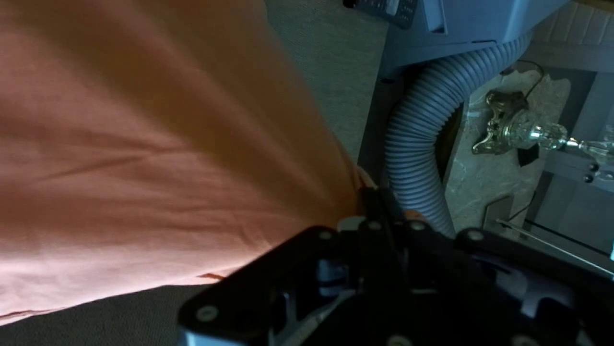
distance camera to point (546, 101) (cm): 113.4
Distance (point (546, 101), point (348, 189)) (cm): 124.6
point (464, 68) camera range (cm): 81.7
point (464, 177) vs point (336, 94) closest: point (336, 94)
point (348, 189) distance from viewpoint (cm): 16.3
